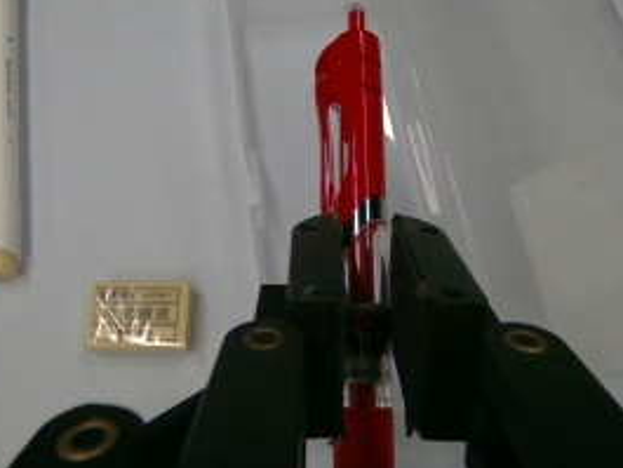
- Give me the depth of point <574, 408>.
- 5.6 centimetres
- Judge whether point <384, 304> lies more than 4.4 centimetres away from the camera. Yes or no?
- yes
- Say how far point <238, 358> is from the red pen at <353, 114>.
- 5.1 centimetres
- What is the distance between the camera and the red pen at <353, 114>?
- 9.4 centimetres
